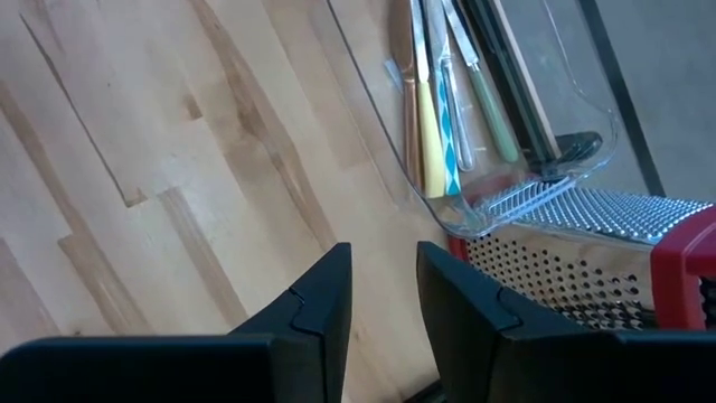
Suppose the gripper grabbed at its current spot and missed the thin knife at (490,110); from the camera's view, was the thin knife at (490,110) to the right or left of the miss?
right
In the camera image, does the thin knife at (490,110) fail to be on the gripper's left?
yes
